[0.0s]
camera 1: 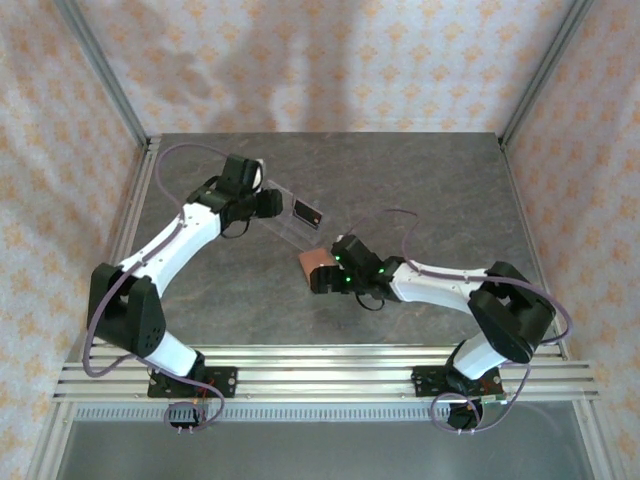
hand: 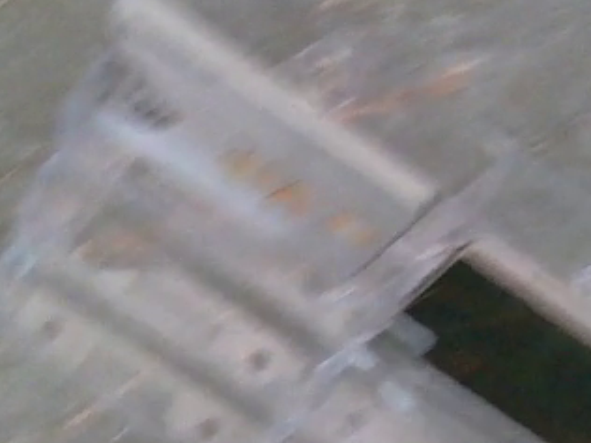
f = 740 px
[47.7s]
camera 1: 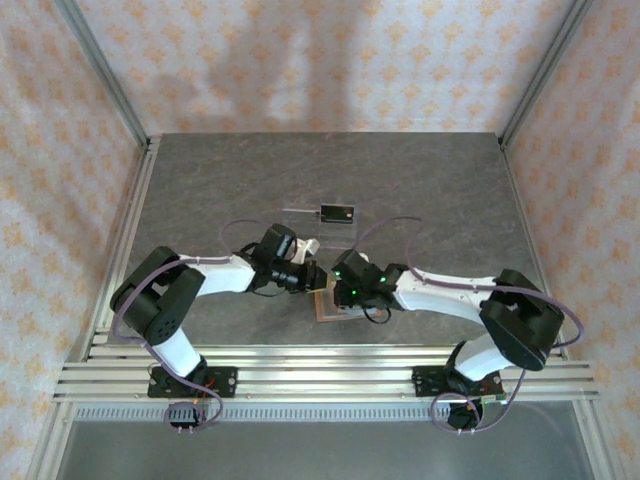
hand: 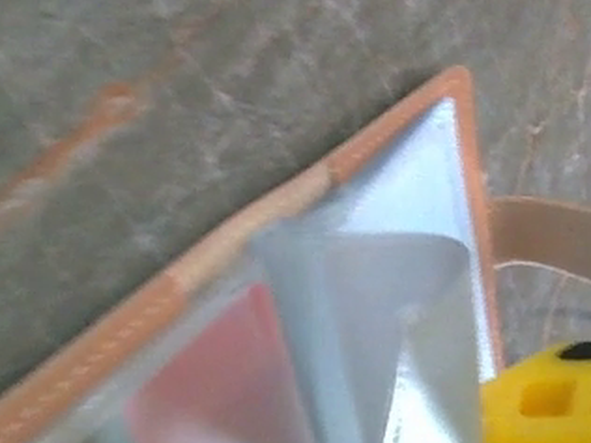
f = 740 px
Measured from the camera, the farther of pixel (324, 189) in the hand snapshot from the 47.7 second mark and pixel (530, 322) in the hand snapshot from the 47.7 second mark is pixel (530, 322) in the hand snapshot from the 47.7 second mark.
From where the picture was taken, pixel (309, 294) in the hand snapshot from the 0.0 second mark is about 26 cm away.
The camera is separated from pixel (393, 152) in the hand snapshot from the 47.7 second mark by 16 cm.
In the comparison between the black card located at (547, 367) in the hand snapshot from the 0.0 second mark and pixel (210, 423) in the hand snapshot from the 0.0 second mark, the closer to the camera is the black card located at (547, 367) in the hand snapshot from the 0.0 second mark.
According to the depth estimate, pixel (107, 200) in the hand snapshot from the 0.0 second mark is 26 cm from the camera.
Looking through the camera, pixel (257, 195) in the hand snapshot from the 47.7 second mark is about 14 cm away.
